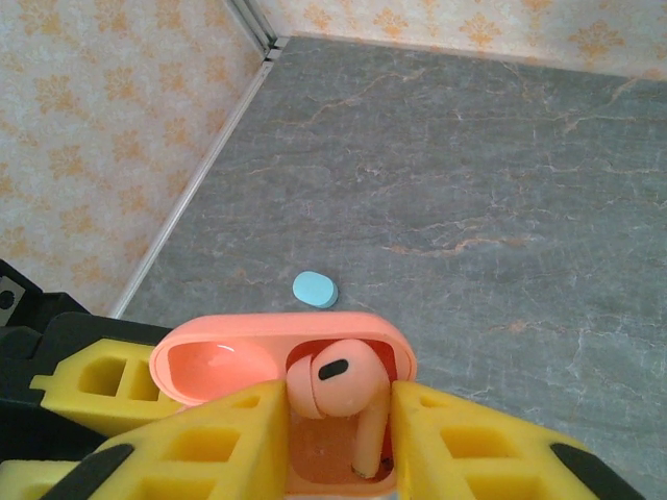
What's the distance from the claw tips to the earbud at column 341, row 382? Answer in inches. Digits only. 0.5
